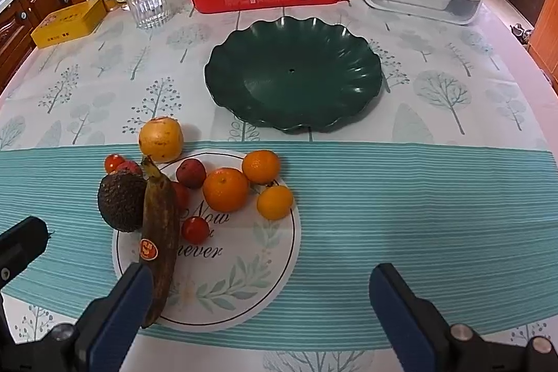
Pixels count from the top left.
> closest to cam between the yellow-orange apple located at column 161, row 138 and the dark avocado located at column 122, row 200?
The dark avocado
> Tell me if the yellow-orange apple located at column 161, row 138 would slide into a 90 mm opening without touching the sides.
Yes
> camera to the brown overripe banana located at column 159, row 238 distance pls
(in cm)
Approx. 28.2 cm
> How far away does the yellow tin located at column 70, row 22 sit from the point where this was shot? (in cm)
Approx. 55.5 cm
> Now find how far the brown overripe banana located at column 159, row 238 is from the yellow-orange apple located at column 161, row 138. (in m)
Approx. 0.114 m
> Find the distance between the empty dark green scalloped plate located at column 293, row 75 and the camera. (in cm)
Approx. 42.4 cm
